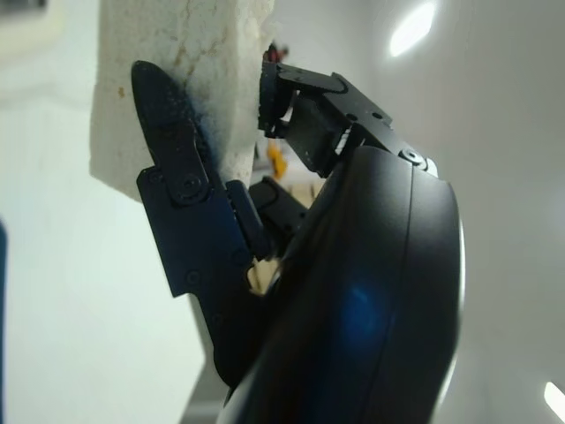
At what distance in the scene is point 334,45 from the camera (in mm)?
4071

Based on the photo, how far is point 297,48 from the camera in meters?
4.019

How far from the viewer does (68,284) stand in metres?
0.346

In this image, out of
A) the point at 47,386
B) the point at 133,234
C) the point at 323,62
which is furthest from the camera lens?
the point at 323,62

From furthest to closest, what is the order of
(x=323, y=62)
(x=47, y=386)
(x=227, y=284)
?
(x=323, y=62)
(x=47, y=386)
(x=227, y=284)

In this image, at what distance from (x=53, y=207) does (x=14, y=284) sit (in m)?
0.105

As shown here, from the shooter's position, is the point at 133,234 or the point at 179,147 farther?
the point at 133,234

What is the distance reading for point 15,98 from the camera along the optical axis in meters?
0.307

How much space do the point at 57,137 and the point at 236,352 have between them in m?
0.434

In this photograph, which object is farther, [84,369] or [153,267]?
[153,267]

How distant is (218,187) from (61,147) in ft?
1.350

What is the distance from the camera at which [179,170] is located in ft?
0.246

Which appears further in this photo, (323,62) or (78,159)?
(323,62)

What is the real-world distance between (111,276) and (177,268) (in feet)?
1.441

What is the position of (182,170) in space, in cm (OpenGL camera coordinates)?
(-2.6, 1.0, -7.5)

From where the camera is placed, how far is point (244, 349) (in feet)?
0.219

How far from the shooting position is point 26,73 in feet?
1.051

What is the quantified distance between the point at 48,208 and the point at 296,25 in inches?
181.95

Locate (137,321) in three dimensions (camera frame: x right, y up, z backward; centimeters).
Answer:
(-24.2, -20.2, -47.1)

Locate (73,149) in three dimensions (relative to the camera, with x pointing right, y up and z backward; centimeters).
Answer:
(-29.4, 8.5, -38.8)

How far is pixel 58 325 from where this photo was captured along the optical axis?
32.4 centimetres

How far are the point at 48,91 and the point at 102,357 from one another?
38.1 cm

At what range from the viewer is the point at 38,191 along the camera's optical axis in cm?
32.3
